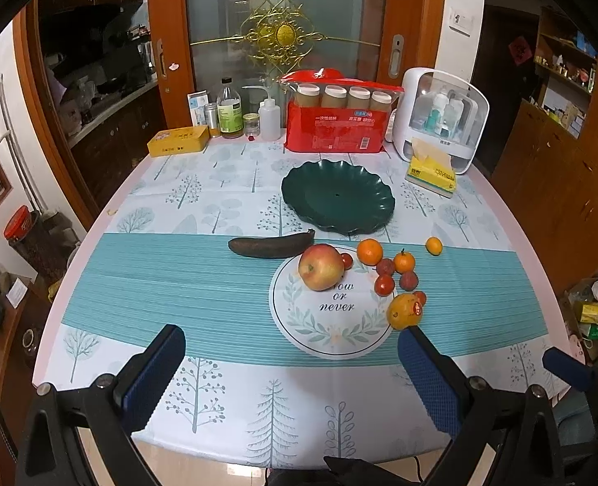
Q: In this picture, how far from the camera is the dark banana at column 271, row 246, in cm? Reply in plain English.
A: In this image, the depth of the dark banana at column 271, row 246 is roughly 41cm.
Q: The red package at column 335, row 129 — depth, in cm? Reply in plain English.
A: The distance between the lens and the red package at column 335, row 129 is 61cm.
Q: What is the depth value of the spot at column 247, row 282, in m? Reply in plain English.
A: The depth of the spot at column 247, row 282 is 0.39m.
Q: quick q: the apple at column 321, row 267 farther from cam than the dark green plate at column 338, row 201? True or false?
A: False.
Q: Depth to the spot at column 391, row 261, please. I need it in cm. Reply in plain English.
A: The spot at column 391, row 261 has a depth from the camera of 40cm.
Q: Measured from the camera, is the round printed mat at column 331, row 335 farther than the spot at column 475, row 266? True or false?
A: False.
